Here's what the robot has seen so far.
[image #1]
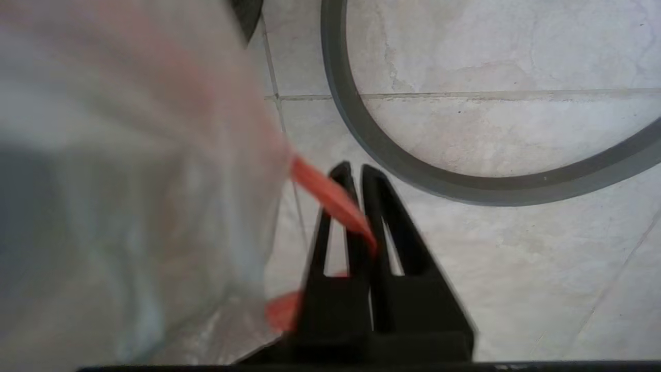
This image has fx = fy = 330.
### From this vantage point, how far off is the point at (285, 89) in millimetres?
approximately 252 millimetres

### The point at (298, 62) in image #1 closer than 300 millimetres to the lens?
yes

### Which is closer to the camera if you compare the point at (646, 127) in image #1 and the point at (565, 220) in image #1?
the point at (646, 127) in image #1

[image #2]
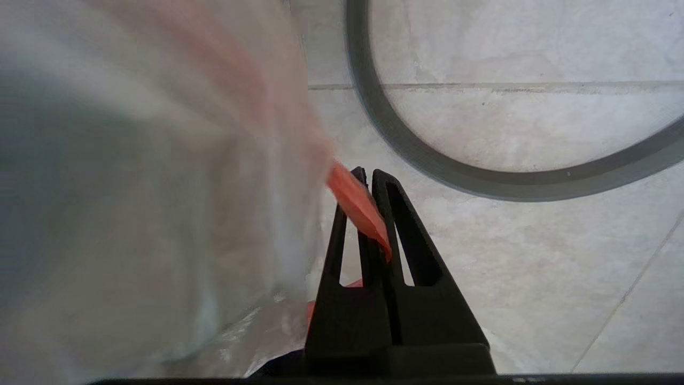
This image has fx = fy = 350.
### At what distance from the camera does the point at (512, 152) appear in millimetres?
approximately 263 millimetres

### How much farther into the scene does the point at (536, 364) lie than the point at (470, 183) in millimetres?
approximately 159 millimetres

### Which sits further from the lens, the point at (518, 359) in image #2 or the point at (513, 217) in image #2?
the point at (518, 359) in image #2

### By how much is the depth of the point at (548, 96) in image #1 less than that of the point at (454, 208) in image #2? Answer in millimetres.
83 millimetres

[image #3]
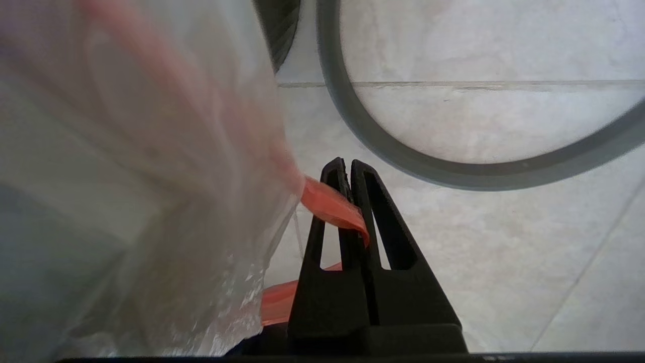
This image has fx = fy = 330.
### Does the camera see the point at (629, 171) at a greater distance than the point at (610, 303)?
no

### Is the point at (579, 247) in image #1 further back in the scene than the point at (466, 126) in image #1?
yes

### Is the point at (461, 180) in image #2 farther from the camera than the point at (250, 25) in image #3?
yes

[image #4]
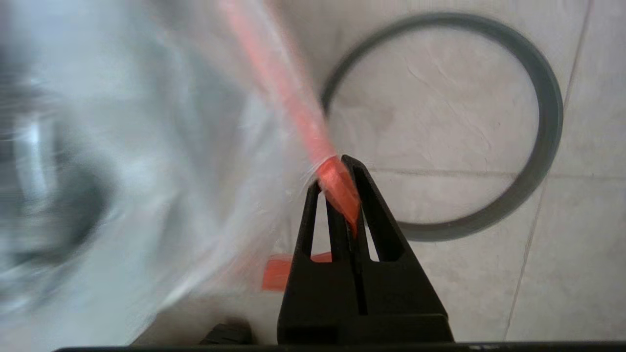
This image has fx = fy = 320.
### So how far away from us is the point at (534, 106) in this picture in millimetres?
approximately 320 millimetres

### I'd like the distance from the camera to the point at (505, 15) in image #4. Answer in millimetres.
approximately 294 millimetres

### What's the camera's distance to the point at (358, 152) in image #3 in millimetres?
approximately 290 millimetres

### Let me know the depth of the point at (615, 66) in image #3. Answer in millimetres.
approximately 215 millimetres

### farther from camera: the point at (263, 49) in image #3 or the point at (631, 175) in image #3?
the point at (631, 175) in image #3

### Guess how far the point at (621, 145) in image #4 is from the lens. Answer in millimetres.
approximately 320 millimetres

